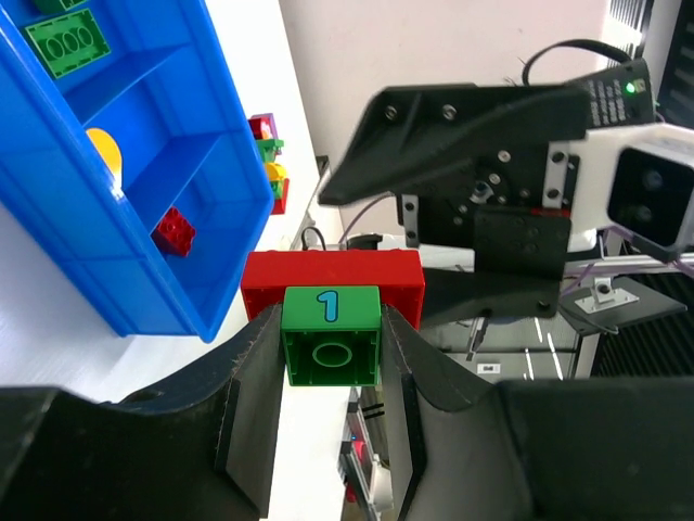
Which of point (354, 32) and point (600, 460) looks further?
point (354, 32)

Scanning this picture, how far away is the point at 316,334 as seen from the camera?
5.57 inches

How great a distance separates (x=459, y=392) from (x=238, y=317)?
1.653 ft

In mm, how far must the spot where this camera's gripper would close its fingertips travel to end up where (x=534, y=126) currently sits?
127

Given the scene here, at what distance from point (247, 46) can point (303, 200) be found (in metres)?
0.294

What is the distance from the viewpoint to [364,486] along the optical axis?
42.31 inches

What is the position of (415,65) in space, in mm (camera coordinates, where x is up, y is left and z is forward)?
(378, -126, 820)

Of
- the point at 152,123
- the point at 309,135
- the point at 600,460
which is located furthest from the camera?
the point at 309,135

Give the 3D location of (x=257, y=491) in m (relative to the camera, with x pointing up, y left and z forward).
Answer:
(-0.054, 0.022, 0.099)

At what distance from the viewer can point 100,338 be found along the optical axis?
33.0cm

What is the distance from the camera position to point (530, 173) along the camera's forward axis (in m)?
0.231

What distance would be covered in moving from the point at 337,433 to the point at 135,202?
0.765 m

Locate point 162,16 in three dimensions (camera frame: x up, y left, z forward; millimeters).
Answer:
(201, 156, 347)

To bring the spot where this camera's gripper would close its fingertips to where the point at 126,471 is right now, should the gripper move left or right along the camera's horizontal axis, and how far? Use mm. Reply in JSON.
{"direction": "left", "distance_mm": 19}

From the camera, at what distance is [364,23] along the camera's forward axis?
2.579 feet

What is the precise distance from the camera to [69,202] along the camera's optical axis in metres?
0.253

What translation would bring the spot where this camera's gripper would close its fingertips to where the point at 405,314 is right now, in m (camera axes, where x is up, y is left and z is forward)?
(-0.001, -0.026, 0.006)

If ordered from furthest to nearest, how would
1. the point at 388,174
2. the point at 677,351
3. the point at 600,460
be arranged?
the point at 677,351 > the point at 388,174 > the point at 600,460

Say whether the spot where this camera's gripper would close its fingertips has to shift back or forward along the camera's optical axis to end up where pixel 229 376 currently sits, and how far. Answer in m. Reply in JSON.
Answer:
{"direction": "back", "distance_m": 0.065}

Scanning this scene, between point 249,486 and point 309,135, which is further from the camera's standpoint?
point 309,135

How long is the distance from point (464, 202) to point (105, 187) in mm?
208

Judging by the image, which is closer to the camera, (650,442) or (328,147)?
(650,442)

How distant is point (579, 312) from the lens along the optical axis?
3.281 feet

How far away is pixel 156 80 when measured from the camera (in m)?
0.385

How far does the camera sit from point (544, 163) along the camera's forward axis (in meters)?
0.225

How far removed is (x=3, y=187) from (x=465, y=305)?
282mm

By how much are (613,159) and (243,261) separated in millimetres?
302
